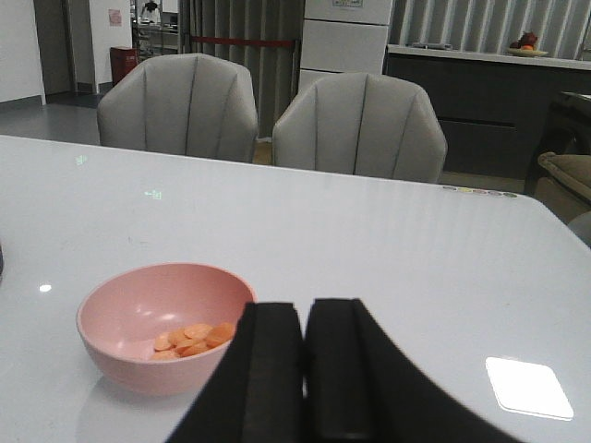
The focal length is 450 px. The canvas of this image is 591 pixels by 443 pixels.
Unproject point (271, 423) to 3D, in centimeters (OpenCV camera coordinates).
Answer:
(-0.4, 3.6, 7.8)

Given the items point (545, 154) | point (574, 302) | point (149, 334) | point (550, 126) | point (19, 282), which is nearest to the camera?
point (149, 334)

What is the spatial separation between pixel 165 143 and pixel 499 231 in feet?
3.502

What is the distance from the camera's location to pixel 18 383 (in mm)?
347

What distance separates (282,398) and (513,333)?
0.443 meters

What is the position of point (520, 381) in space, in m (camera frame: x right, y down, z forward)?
(0.194, 0.146, 0.392)

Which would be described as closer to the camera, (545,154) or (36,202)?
(36,202)

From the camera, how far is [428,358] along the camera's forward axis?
410 millimetres

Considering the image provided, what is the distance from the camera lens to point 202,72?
4.655 ft

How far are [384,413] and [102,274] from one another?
47.8 cm

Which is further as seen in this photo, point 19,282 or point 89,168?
point 89,168

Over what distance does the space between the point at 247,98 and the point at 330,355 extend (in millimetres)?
1304

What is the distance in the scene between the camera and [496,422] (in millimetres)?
347

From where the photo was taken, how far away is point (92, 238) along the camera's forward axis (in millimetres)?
574

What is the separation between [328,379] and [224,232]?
1.772 feet

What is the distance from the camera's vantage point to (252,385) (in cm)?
8.6

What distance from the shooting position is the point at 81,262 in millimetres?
516

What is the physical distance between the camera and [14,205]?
0.650m

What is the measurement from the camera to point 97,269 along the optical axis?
1.662 ft

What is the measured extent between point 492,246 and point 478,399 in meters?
0.319

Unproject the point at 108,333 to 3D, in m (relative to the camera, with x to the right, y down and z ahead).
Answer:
(-0.148, 0.099, 0.367)

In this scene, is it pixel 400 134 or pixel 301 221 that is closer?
pixel 301 221

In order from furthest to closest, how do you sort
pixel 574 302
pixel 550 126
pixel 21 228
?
pixel 550 126 > pixel 21 228 > pixel 574 302
